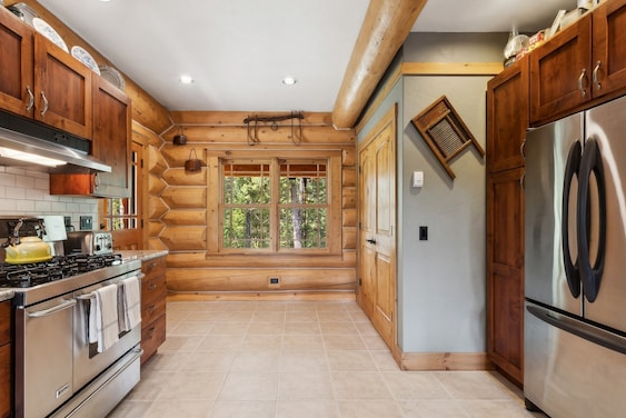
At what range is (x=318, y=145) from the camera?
463 centimetres

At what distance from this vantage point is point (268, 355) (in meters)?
2.78

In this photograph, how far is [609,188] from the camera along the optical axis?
1.46 metres

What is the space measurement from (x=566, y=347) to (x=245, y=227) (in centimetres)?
397

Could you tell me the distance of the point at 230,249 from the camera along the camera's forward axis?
4682mm

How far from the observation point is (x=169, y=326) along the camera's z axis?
3513 mm

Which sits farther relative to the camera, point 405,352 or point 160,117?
point 160,117

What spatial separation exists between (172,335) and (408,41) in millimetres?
3543

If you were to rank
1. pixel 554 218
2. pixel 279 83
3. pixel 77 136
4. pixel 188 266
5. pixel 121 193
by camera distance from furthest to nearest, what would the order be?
pixel 188 266
pixel 279 83
pixel 121 193
pixel 77 136
pixel 554 218

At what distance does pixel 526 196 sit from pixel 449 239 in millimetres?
656

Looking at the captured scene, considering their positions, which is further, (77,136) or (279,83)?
(279,83)

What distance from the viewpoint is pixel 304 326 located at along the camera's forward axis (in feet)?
11.5

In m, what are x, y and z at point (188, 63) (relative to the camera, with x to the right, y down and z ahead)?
(-1.24, -1.45, 3.13)

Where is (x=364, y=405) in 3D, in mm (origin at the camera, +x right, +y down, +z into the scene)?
(336, 1292, 2052)

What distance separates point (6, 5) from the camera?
6.39 ft

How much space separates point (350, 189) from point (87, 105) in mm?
3313

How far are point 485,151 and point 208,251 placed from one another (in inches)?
148

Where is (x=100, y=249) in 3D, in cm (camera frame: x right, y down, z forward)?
(-179, 34, 263)

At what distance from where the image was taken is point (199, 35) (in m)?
2.62

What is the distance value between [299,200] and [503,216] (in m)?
2.97

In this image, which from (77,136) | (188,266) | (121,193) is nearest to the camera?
(77,136)

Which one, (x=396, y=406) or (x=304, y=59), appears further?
(x=304, y=59)

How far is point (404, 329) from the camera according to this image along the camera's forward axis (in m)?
2.51
